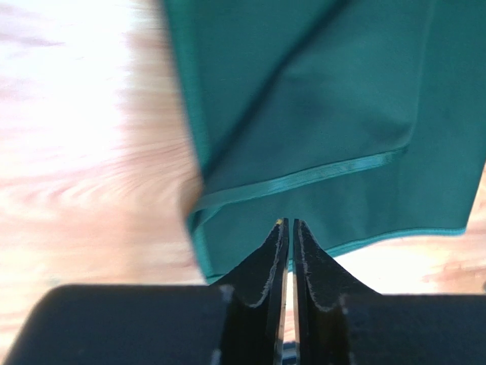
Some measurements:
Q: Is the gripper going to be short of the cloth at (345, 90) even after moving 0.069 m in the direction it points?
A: yes
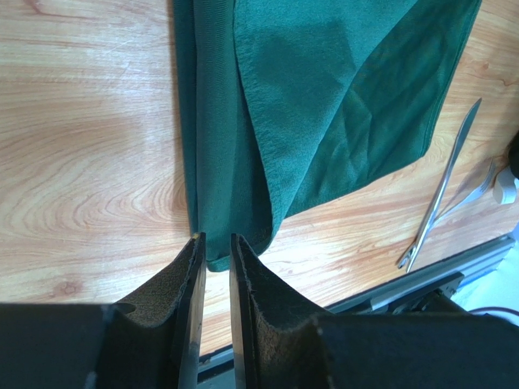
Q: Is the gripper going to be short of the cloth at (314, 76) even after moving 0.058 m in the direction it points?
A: yes
